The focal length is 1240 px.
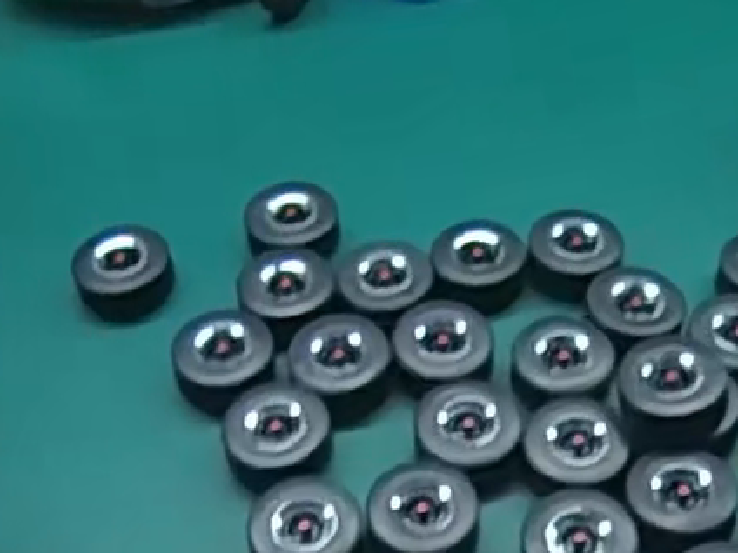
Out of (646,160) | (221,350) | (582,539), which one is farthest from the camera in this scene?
(646,160)

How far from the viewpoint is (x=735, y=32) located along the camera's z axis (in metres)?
0.599

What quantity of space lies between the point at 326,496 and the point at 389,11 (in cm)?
29.3

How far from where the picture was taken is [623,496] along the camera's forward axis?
0.409 m

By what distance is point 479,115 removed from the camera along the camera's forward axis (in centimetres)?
59.1

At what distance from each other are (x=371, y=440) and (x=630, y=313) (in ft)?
0.359

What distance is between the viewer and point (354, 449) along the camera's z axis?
1.475ft

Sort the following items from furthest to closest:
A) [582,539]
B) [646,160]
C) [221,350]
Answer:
[646,160] → [221,350] → [582,539]

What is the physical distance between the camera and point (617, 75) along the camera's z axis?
23.51 inches

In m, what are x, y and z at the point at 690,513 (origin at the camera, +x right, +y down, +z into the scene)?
(0.105, 0.078, 0.401)

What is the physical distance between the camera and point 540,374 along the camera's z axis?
0.446m

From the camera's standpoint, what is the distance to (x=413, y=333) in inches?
18.12

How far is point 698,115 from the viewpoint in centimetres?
57.7

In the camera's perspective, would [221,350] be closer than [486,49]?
Yes

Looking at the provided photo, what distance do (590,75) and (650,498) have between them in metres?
0.257

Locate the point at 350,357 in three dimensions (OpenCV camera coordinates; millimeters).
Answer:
(-7, 30, 456)

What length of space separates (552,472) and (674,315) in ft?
0.291

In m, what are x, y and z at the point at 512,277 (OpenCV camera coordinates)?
(0.057, 0.000, 0.487)

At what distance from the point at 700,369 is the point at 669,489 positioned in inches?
1.72

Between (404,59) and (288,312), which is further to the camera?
(404,59)

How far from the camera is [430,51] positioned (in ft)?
2.005
